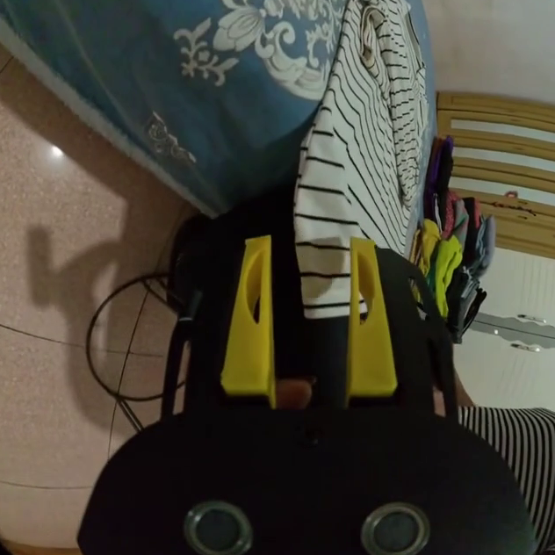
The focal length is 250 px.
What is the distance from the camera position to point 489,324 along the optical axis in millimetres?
1552

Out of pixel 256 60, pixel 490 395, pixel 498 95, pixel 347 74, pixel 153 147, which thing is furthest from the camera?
pixel 498 95

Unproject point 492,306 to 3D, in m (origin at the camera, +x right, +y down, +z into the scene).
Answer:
(1.764, 0.292, 1.570)

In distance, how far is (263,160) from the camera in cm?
30.5

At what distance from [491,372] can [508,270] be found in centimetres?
89.4

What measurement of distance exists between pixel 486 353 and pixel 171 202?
7.734 ft

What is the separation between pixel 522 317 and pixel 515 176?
1.498 metres

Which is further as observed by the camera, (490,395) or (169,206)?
(490,395)

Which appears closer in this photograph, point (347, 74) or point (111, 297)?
point (347, 74)

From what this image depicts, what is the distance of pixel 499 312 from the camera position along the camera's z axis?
152.2cm

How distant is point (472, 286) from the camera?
1.371m

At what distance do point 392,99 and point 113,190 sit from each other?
805 millimetres

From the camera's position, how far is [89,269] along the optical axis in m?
0.661

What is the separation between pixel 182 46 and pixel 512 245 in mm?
2662

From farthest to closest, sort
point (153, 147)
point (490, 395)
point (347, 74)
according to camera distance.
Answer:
1. point (490, 395)
2. point (153, 147)
3. point (347, 74)

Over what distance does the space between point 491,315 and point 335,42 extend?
2.241m

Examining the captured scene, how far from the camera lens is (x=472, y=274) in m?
1.460

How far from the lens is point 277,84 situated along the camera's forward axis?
19.7 centimetres

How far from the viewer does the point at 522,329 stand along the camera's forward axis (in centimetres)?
137.3

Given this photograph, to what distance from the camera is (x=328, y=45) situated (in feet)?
0.722

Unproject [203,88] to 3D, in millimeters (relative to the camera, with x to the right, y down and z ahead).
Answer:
(-82, -189, 202)

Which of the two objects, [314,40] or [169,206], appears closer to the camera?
[314,40]

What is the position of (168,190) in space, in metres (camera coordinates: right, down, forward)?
(-0.392, -0.296, 0.798)
